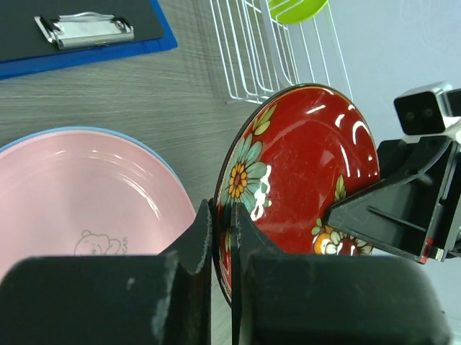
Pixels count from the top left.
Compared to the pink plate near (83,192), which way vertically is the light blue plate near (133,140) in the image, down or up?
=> up
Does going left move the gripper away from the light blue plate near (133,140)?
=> No
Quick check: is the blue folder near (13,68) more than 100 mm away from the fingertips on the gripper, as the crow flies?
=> Yes
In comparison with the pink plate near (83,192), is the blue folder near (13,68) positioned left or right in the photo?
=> left
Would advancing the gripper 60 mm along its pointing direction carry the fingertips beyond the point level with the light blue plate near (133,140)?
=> No
